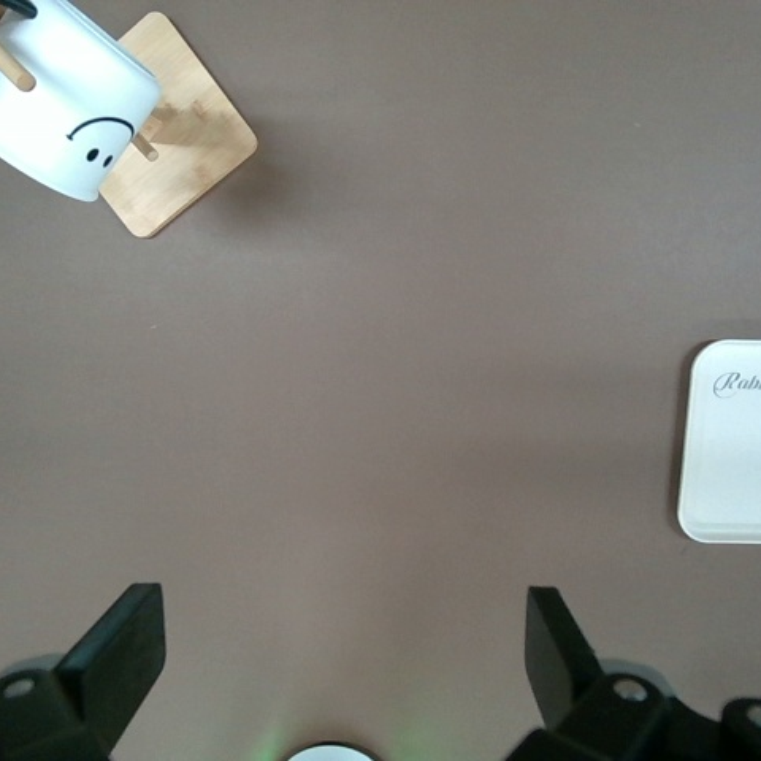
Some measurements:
Q1. Estimate the sideways and vertical offset of the cup at (64, 133) from the gripper's line of sight. Answer in millimetres. Just the number. Count right and down as positive.
A1. (-176, -192)

Q2. For this image, determine the depth of the cup at (64, 133). Answer in millimetres. Just the number.
A2. 354

